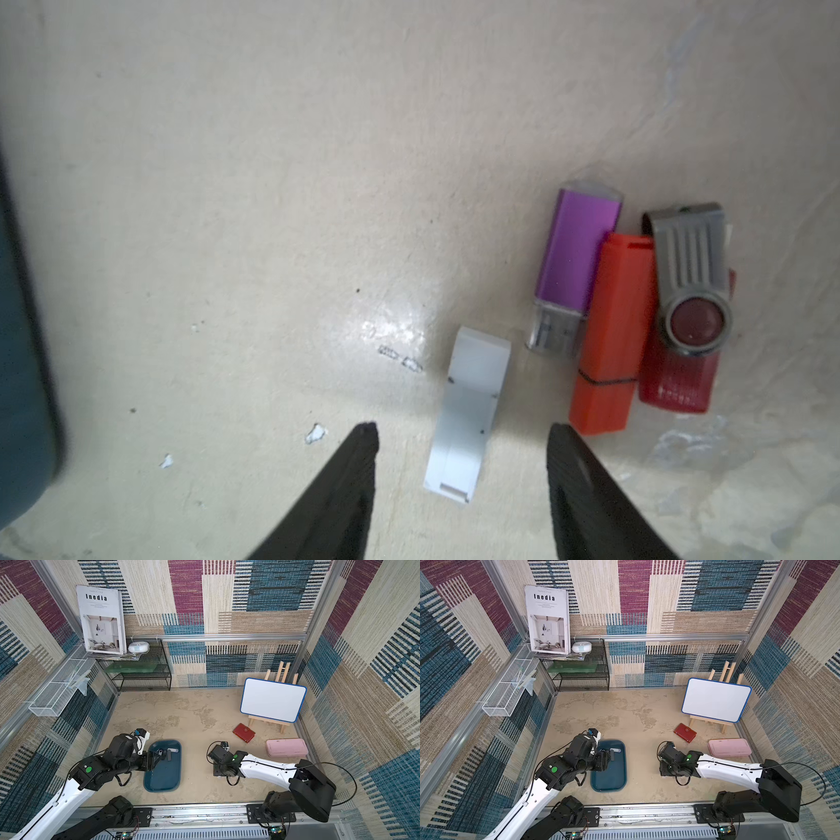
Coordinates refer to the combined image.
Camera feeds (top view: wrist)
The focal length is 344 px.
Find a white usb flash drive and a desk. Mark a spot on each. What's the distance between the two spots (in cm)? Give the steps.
White usb flash drive: pixel (469, 413), depth ≈ 11.6 cm
Desk: pixel (244, 160), depth ≈ 12.3 cm
Gap in the image plane ≈ 11.4 cm
Depth gap = 12.3 − 11.6 = 0.7 cm
Straight-line distance = √(gap in the image plane² + depth gap²) = √(11.4² + 0.7²) = 11.4 cm
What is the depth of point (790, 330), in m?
0.099
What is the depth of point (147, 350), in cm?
14.6
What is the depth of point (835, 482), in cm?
10.3
